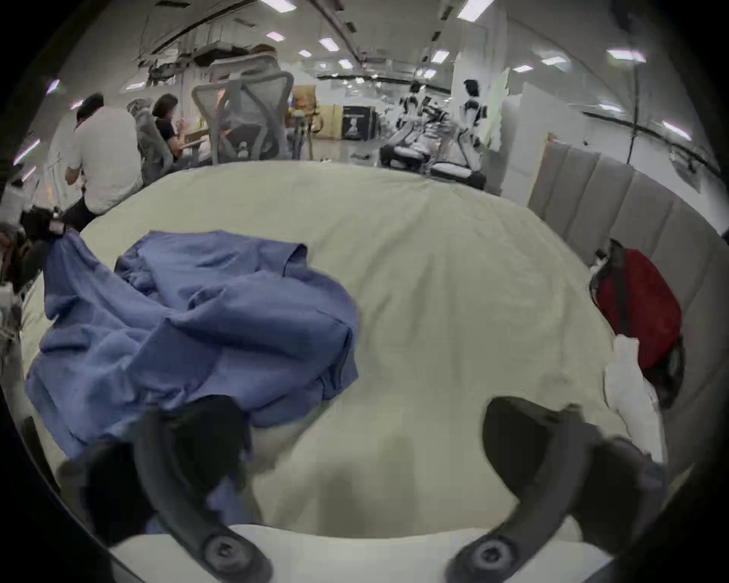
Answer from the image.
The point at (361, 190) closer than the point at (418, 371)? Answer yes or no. no
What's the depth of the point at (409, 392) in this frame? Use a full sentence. In this image, the depth of the point at (409, 392) is roughly 16.0 centimeters.
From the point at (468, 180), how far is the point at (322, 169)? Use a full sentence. The estimated distance from the point at (322, 169) to the point at (468, 180) is 219.0 centimeters.
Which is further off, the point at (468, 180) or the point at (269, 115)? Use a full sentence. Depth comparison of the point at (468, 180) and the point at (269, 115): the farther is the point at (468, 180).
